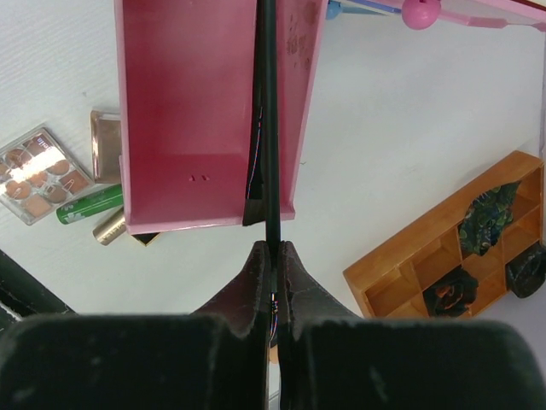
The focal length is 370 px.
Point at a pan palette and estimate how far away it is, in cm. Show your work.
Location: (31, 177)
Edges: (2, 203), (63, 149)
Size in pixels = sqrt((63 - 2)^2 + (203 - 149)^2) = 81 px
Physical size: about 7.4 cm
Depth = focal length * physical size / size in pixels = 370 * 7.4 / 81 = 33.8 cm
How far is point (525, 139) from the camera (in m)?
0.581
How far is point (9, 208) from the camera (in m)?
0.331
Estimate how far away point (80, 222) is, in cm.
36.8
